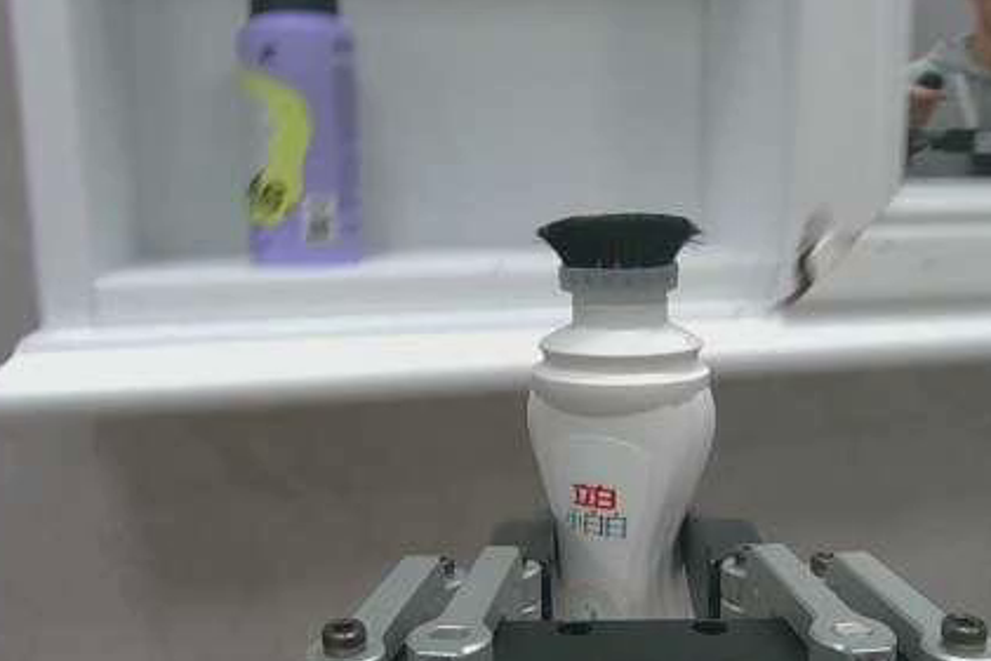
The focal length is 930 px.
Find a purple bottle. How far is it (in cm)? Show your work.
Pixel: (295, 45)
Edge pixels: (258, 105), (354, 99)
Apparent size = sqrt((354 - 258)^2 + (105 - 99)^2) = 96 px
Physical size ≈ 3.6 cm
Distance = focal length * physical size / apparent size = 930 * 3.6 / 96 = 34.9 cm
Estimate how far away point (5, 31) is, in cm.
39.0
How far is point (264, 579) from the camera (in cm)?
45.4
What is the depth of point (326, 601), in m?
0.463
